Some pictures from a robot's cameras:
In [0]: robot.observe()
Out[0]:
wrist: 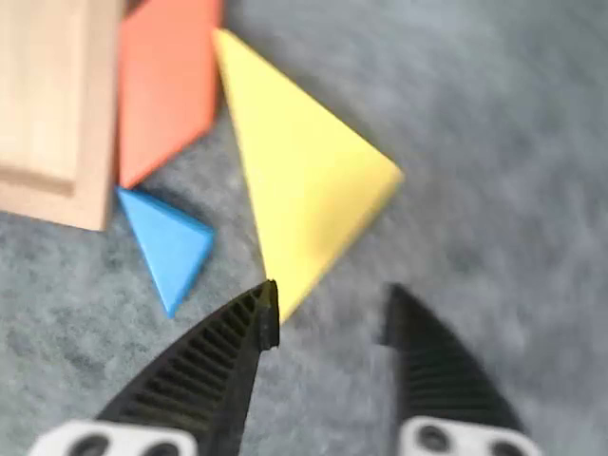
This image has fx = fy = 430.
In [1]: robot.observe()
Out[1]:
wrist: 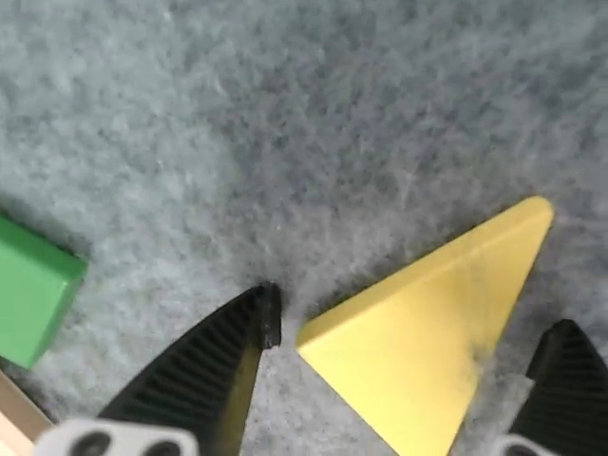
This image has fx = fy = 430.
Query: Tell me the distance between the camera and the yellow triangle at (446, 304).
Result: 11 centimetres.
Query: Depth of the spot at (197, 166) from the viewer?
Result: 11 centimetres.
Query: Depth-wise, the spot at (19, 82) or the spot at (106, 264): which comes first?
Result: The spot at (19, 82).
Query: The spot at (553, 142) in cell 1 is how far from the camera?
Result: 10 centimetres.
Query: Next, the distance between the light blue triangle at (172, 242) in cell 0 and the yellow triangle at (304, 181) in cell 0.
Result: 5 centimetres.
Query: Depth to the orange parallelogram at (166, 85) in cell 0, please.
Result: 13 centimetres.
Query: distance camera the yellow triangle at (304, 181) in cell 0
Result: 15 centimetres.
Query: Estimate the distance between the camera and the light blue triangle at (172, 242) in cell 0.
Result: 15 centimetres.
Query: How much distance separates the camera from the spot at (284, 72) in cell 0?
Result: 14 centimetres.
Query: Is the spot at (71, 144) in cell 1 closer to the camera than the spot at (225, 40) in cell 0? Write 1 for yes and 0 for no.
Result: 1
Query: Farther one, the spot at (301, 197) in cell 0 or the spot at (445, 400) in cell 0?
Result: The spot at (301, 197) in cell 0.
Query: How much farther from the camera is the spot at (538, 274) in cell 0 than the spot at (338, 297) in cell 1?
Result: 5 centimetres.
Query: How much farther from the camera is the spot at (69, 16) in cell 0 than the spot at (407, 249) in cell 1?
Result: 2 centimetres.
